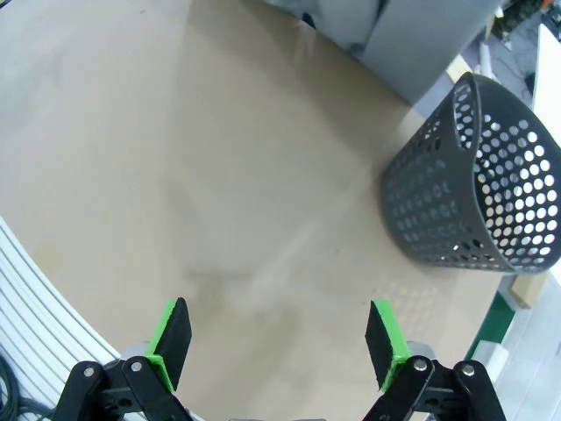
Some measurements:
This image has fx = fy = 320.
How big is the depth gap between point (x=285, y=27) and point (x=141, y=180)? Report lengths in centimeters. 10.0 cm
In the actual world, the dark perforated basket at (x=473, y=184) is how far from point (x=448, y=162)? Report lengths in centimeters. 4.1 cm
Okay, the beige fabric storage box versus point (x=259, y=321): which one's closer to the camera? This image doesn't seem to have a beige fabric storage box in it.
